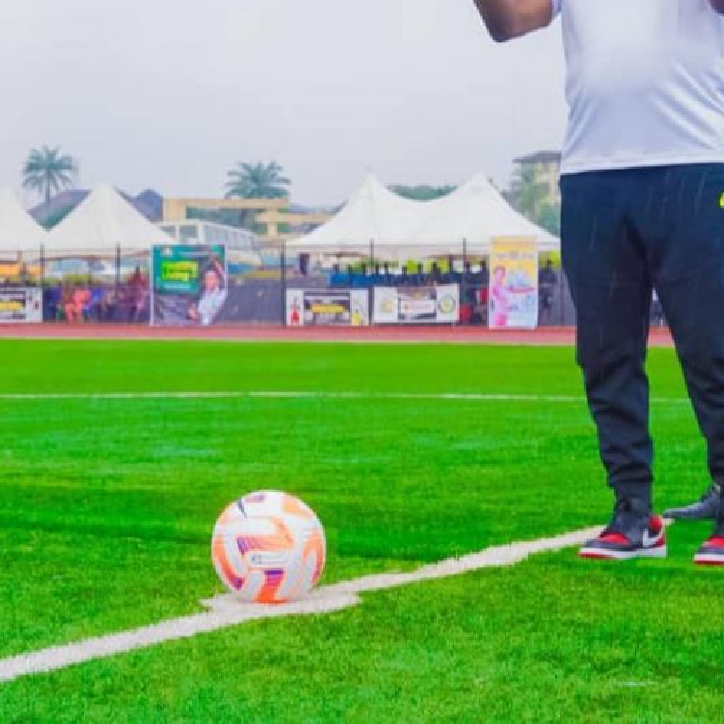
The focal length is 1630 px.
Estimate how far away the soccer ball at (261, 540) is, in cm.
388.7
